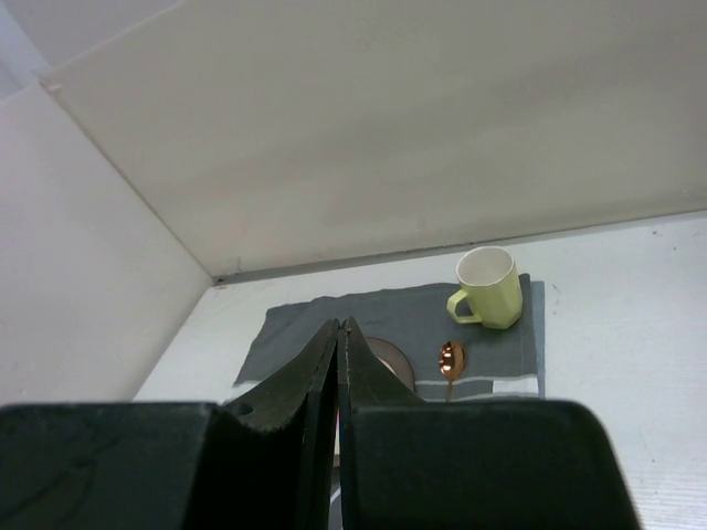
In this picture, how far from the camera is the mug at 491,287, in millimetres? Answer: 588
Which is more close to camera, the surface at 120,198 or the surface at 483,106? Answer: surface at 483,106
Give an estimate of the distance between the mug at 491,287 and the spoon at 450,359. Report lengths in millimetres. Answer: 125
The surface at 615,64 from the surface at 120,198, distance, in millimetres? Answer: 981
